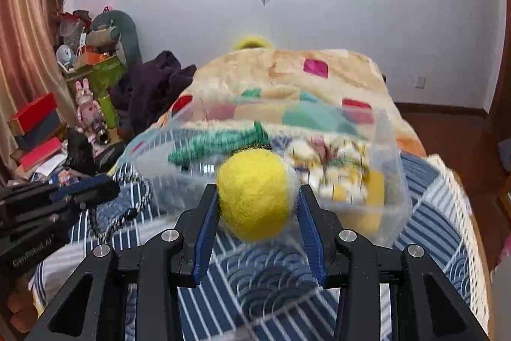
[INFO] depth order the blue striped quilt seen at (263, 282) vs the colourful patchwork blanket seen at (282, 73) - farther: the colourful patchwork blanket
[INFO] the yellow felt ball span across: 3.6 cm
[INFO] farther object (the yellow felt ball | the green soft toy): the green soft toy
